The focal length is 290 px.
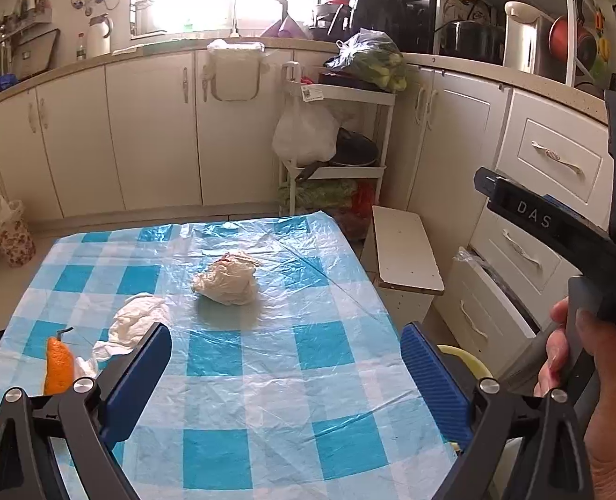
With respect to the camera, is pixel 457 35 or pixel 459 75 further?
pixel 457 35

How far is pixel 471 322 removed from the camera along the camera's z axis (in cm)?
64.1

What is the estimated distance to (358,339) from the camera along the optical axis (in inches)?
11.75

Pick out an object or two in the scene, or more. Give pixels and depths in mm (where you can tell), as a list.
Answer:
- crumpled cream wad [227, 285]: 307 mm
- orange peel [58, 364]: 182 mm
- floral bag [13, 236]
- white crumpled tissue [134, 322]: 265 mm
- blue checked table [249, 409]: 223 mm

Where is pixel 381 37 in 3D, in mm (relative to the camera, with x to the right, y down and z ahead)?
(249, -669, 710)

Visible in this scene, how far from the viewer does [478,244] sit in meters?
0.679

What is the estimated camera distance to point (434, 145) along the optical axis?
2.641 feet

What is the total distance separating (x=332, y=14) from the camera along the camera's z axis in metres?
1.010

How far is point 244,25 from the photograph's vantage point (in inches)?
45.32

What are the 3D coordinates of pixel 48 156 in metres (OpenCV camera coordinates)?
(-1.126, -0.412, 0.825)

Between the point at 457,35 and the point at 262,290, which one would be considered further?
the point at 457,35

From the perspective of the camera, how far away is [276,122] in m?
1.029

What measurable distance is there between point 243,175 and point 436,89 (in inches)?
31.90

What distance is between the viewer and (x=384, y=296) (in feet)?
2.258

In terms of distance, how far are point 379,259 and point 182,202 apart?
88.6 centimetres

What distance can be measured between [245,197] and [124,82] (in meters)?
0.719

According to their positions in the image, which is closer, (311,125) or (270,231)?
(270,231)

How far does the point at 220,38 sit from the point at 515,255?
111.9 cm
